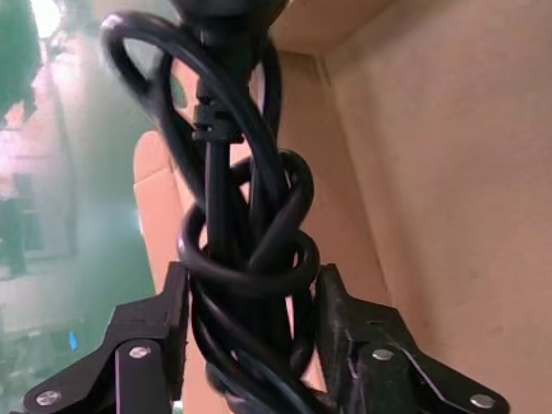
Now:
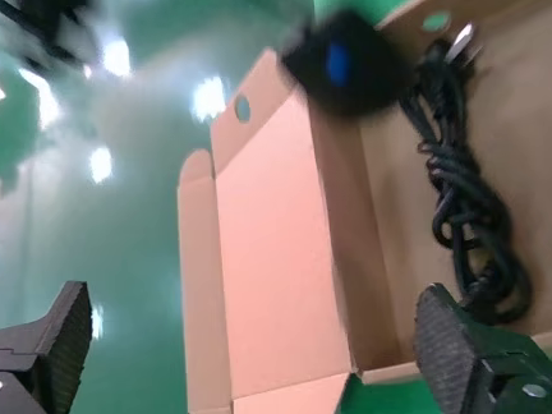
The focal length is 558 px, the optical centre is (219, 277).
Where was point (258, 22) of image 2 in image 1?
out of view
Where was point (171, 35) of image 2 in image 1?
out of view
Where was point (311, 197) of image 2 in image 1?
hidden
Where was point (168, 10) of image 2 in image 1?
out of view
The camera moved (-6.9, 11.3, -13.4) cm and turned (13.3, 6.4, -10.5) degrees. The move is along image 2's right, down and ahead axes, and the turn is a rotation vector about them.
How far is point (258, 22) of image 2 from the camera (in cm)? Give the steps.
Same point in image 1: out of view, so can't triangulate
Depth ~ 184.1 cm
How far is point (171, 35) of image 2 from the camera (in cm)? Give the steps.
Same point in image 1: out of view, so can't triangulate
Depth ~ 216.3 cm
